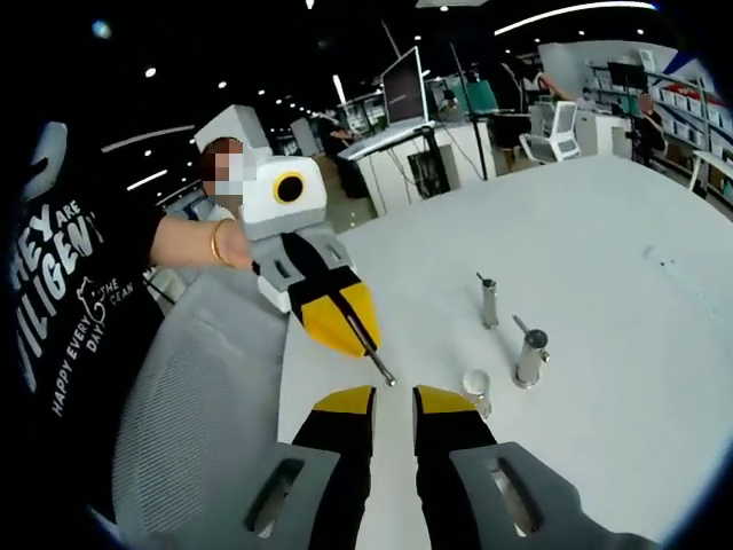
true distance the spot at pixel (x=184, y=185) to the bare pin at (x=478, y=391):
543.0 centimetres.
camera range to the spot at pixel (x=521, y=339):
21.8 centimetres.
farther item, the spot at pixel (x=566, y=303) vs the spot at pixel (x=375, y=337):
The spot at pixel (x=566, y=303).
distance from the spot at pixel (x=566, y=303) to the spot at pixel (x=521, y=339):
7.9 centimetres.
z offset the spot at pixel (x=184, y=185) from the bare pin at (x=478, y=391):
320.3 centimetres.
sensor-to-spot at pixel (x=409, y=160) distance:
185.4 centimetres.
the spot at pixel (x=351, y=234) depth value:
55.9 centimetres.
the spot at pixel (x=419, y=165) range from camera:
229.6 centimetres.
